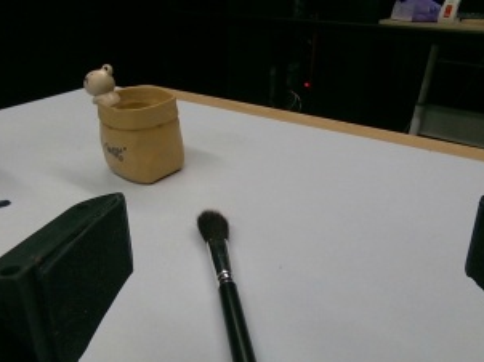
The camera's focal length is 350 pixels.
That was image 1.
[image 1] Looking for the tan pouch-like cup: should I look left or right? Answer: left
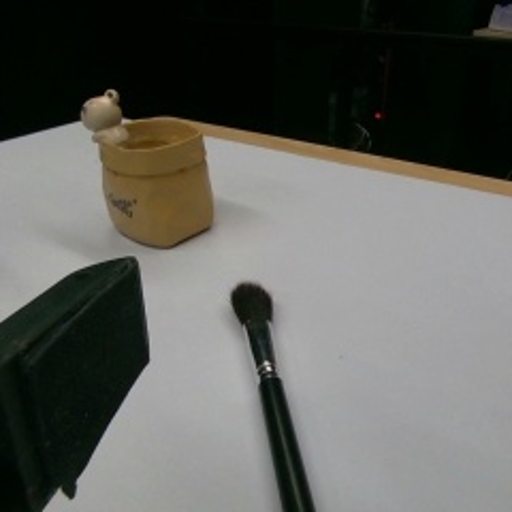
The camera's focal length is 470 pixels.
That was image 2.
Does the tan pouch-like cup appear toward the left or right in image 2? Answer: left
